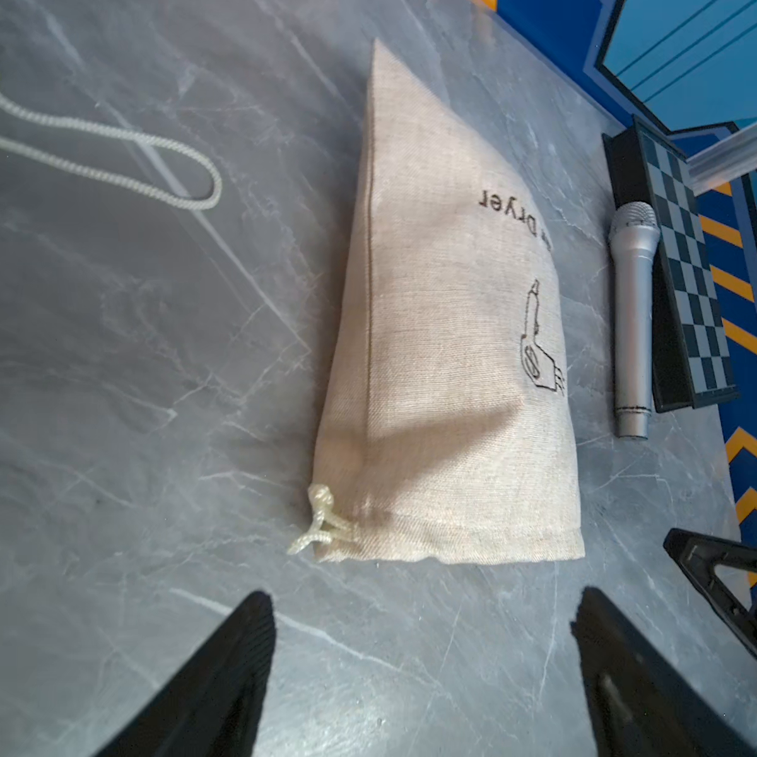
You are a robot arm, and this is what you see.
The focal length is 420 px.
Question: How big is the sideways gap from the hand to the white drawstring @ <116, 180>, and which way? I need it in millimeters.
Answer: 132 millimeters to the left

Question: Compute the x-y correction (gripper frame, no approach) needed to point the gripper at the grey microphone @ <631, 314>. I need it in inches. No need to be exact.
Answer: 8 inches to the right / 2 inches down

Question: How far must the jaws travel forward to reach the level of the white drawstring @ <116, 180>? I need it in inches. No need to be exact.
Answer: 5 inches

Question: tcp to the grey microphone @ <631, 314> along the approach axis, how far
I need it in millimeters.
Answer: 336 millimeters

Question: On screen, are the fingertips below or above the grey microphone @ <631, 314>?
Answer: below

